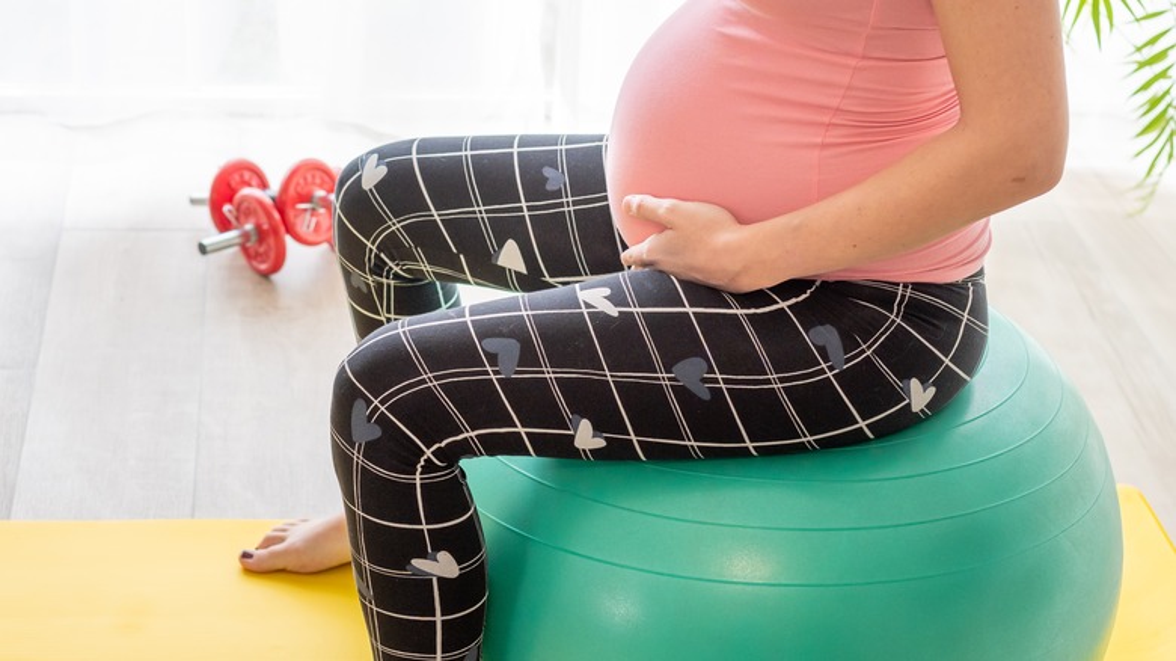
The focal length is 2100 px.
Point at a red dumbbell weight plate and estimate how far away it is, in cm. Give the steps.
Pixel: (308, 201)
Edges: (308, 245), (309, 159)
Apparent size = sqrt((309 - 308)**2 + (245 - 159)**2) = 86 px
Physical size ~ 15.5 cm
Depth = focal length * physical size / apparent size = 2100 * 15.5 / 86 = 378.5 cm
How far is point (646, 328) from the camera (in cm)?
233.5
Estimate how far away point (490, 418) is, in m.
2.343
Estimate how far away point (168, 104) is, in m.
4.238
